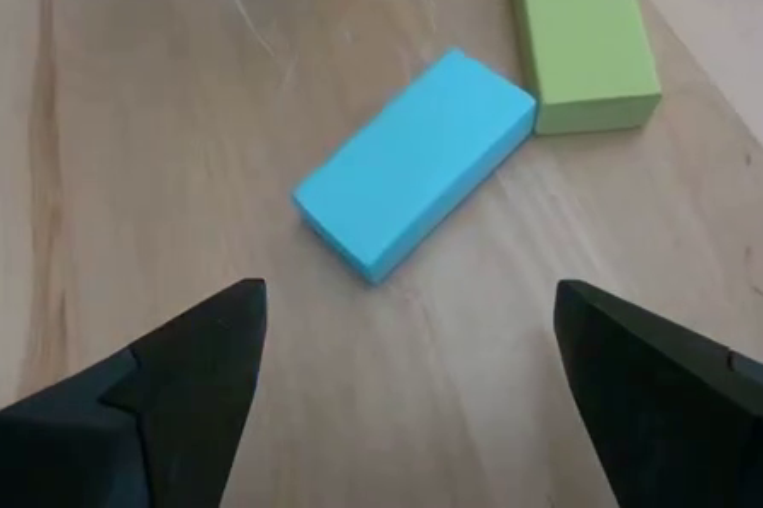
Input: The light blue block located at [398, 176] is fixed in place; which horizontal direction should the green block located at [588, 58] be shifted to reach it?
Output: left
Input: With respect to the picture, does the green block located at [588, 58] head down or up to reach the light blue block located at [398, 176]?
Output: down
